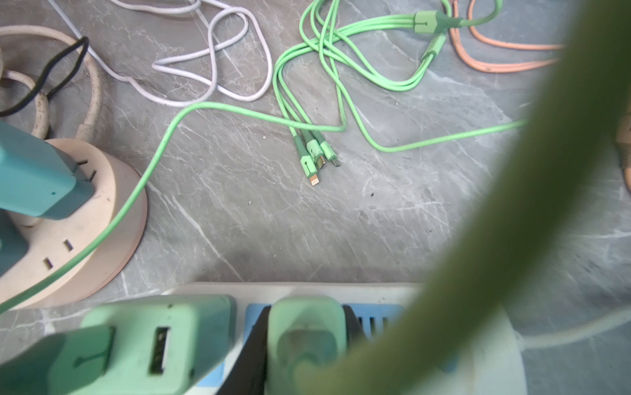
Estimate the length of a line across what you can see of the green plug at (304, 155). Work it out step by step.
True span ≈ 3.9 cm
Edges: (296, 135), (316, 184)
Span in the image = √((316 - 296)² + (184 - 135)²) = 53 px
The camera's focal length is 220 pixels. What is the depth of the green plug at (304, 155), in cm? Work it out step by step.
Distance = focal length × true span / span in the image = 220 × 3.9 / 53 = 16.2 cm
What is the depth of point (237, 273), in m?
0.149
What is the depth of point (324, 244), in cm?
15.3
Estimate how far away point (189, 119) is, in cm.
18.8
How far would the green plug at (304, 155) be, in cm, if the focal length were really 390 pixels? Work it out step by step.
Distance = focal length × true span / span in the image = 390 × 3.9 / 53 = 28.7 cm
